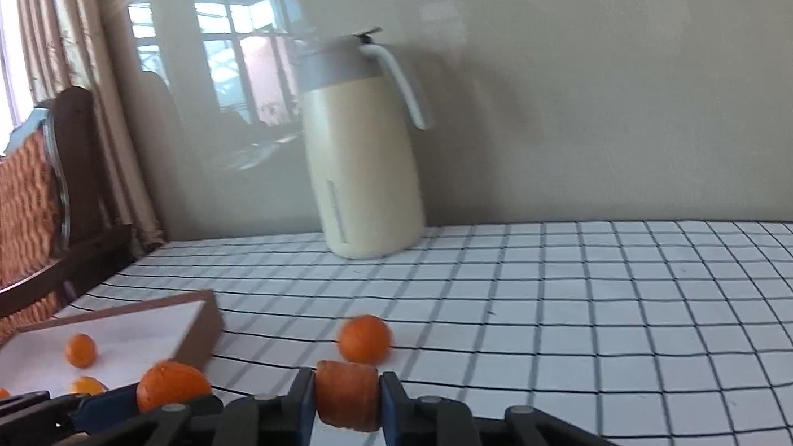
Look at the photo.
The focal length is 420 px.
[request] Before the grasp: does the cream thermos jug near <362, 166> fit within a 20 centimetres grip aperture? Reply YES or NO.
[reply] YES
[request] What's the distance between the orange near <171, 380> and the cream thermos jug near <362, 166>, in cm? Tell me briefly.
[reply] About 35.7 centimetres, straight-line.
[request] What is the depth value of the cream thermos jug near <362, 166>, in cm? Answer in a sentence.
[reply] The camera is 47.3 centimetres from the cream thermos jug near <362, 166>.
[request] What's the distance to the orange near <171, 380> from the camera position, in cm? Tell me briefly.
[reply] About 18.0 centimetres.
